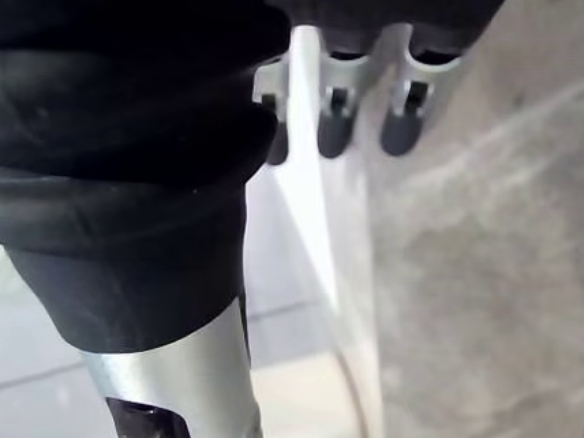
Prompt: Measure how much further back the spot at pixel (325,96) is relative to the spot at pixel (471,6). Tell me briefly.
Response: 0.072m more distance.

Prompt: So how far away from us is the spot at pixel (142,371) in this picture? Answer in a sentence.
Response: I'd estimate 0.075m.

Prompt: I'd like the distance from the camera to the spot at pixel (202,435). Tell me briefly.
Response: Approximately 0.085m.

